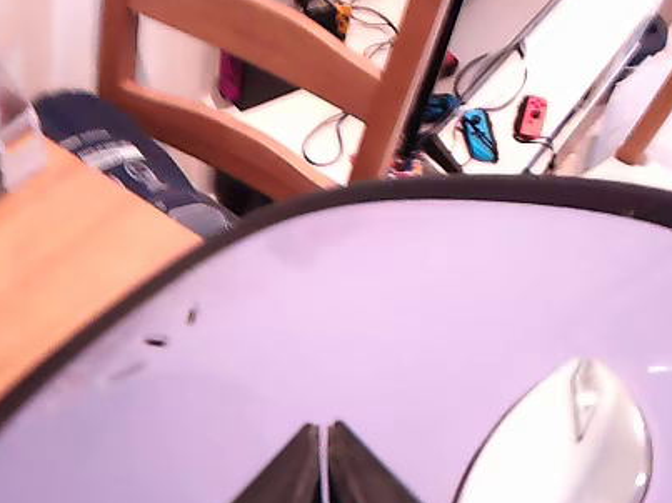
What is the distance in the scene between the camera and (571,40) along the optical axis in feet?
5.786

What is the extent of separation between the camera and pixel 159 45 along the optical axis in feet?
3.679

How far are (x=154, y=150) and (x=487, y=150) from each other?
697 mm

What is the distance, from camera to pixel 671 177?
4.148 ft

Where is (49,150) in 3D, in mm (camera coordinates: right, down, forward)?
(-245, -86, 637)

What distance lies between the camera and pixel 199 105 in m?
0.900

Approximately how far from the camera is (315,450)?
0.385ft

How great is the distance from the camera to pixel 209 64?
1.295 metres

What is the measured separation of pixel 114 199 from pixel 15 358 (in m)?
0.166

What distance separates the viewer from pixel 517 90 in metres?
1.555

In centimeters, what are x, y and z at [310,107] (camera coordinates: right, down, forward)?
(-4.6, -26.4, 138.7)

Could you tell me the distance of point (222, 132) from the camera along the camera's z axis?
886mm

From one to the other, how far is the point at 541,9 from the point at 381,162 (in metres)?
1.190

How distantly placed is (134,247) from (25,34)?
42.2 cm

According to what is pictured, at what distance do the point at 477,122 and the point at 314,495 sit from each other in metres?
1.341

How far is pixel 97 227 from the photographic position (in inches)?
23.45

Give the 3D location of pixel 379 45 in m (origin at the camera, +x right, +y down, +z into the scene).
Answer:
(0.085, -0.408, 1.517)
